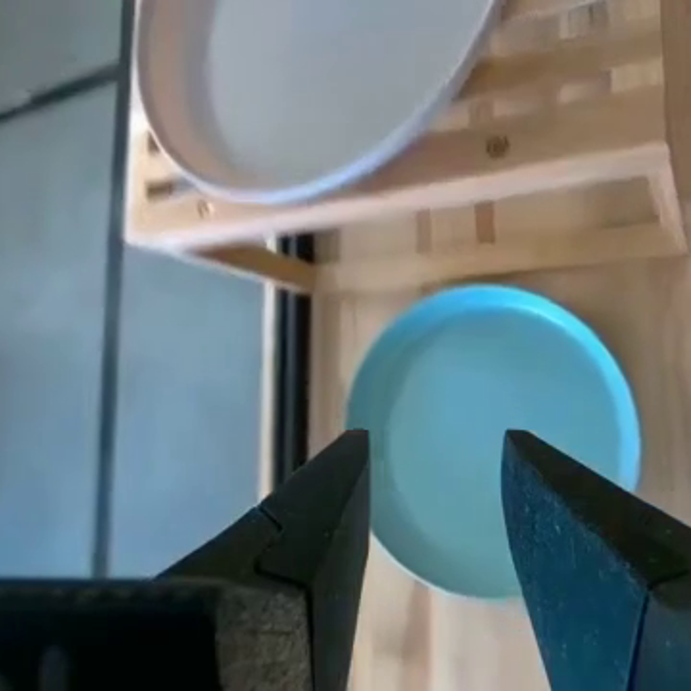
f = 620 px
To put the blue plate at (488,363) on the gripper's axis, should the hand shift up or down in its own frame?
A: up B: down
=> B: down
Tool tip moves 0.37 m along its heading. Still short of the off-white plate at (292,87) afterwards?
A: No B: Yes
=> A: No
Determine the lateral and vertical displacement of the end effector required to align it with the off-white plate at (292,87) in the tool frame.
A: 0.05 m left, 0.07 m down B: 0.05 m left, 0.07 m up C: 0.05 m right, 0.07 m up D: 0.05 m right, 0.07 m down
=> B: 0.05 m left, 0.07 m up
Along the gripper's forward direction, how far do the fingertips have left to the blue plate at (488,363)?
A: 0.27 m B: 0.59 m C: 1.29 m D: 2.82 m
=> A: 0.27 m
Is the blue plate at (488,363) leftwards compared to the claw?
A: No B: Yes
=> A: No
